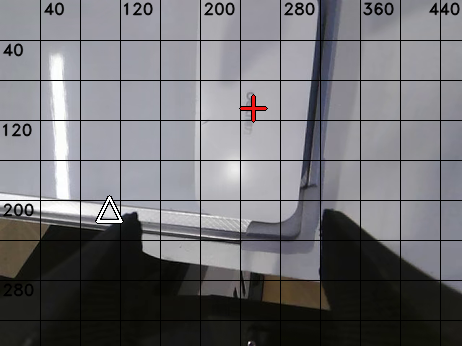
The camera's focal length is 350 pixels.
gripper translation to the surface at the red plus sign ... right by 0.015 m, then up by 0.019 m, then forward by 0.087 m
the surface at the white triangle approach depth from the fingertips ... 0.120 m
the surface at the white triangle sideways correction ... left by 0.084 m
